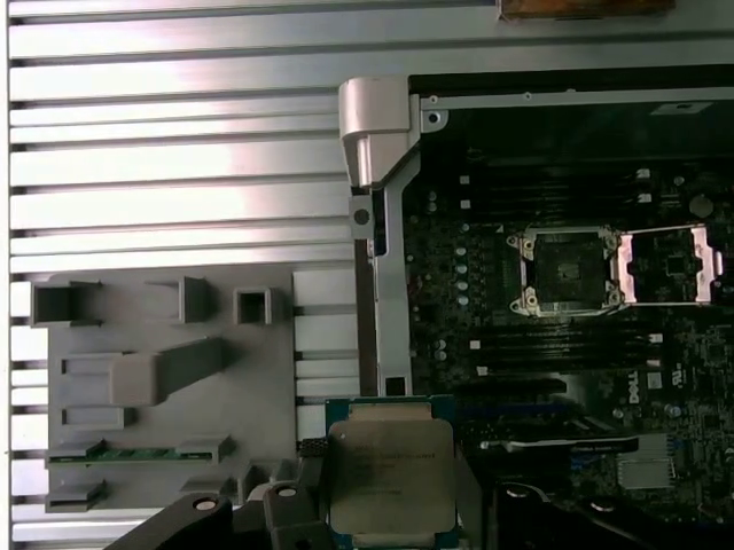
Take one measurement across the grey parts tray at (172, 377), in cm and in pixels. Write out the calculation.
True size ~ 21.5 cm
Edges: (49, 393), (292, 381)
Size in pixels = sqrt((292 - 49)**2 + (393 - 381)**2) = 243 px
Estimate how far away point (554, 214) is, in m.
0.383
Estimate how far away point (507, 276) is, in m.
0.382
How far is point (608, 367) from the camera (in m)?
0.378
